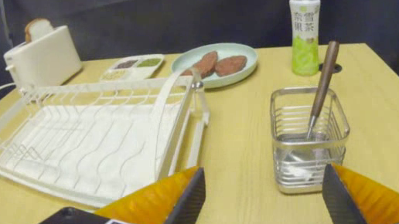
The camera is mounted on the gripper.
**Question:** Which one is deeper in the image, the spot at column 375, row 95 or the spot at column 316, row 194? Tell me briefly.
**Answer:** The spot at column 375, row 95 is farther.

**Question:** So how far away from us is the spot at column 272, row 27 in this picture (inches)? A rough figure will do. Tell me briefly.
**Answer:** I'd say 27 inches.

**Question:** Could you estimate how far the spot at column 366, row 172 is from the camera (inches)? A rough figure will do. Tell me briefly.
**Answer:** Its depth is about 10 inches.

